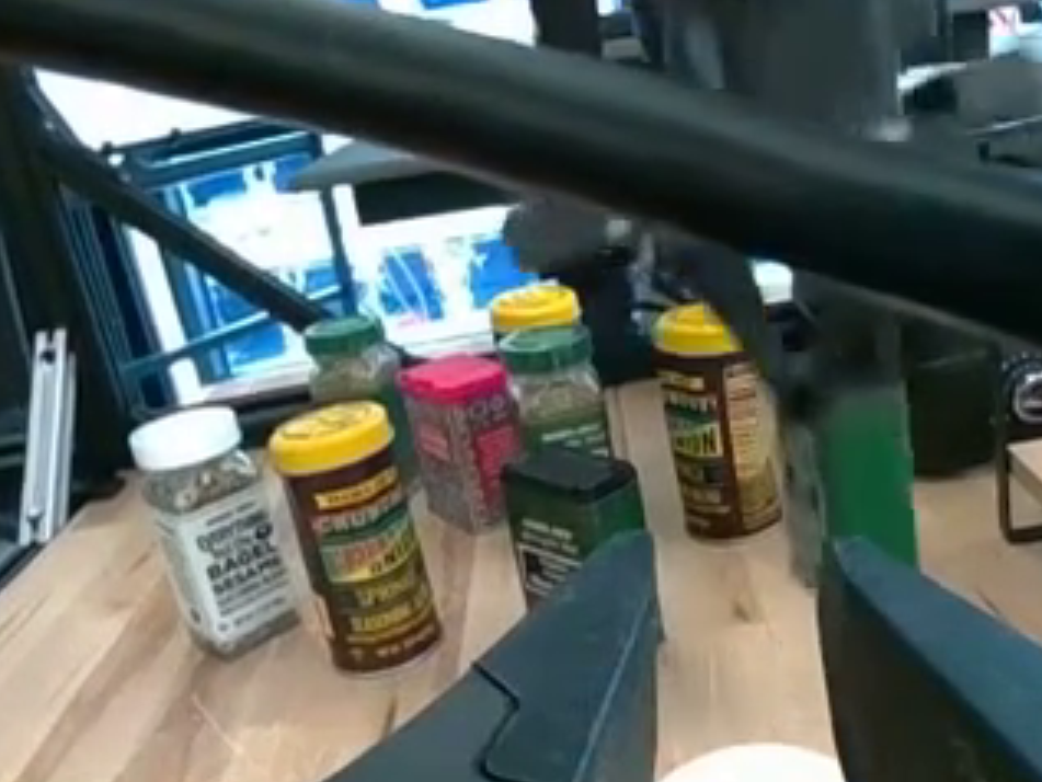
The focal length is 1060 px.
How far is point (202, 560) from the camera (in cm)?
46.5
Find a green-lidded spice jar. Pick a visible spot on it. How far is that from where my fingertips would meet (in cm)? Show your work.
Where the fingertips would meet: pixel (748, 578), depth ≈ 10.9 cm
Green-lidded spice jar: pixel (547, 356), depth ≈ 50.8 cm
Forward = object depth − fingertip depth = 50.8 − 10.9 = 39.9 cm
Right of the fingertips ≈ -5.7 cm
Down from the fingertips ≈ -3.8 cm
Straight-line distance = √(forward² + right² + down²) = √(39.9² + (-5.7)² + (-3.8)²) = 40.5 cm
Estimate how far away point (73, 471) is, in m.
0.74
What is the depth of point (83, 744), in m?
0.44
